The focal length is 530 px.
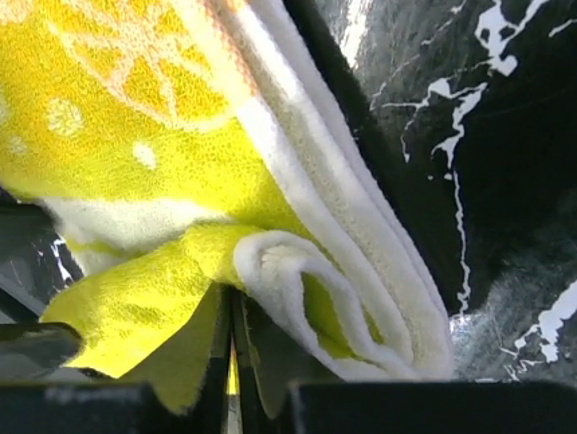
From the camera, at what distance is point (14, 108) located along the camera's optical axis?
139 mm

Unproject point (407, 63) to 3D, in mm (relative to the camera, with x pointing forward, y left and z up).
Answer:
(98, -21, 28)

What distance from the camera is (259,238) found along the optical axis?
0.379ft

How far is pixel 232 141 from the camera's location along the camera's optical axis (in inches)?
4.37

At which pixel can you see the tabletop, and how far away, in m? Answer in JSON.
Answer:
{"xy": [554, 97], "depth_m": 0.089}

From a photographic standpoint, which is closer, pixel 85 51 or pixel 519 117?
pixel 519 117

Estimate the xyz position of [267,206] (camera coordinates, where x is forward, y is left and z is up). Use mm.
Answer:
(117, 5, 2)

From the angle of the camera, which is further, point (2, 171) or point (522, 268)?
point (2, 171)

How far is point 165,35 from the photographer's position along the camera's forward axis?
4.07 inches

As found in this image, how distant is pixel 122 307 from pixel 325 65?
0.309 ft

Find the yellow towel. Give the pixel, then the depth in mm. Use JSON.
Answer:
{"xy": [138, 97], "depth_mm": 116}

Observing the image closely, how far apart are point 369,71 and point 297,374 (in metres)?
0.057

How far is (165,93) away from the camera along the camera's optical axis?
0.112m

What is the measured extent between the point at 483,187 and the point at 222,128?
5.3 centimetres

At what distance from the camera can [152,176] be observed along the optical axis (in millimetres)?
131

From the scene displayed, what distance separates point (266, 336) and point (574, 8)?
0.073 metres

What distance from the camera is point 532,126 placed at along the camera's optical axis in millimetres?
93

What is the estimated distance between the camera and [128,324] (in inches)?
6.10

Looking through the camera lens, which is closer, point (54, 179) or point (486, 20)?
point (486, 20)
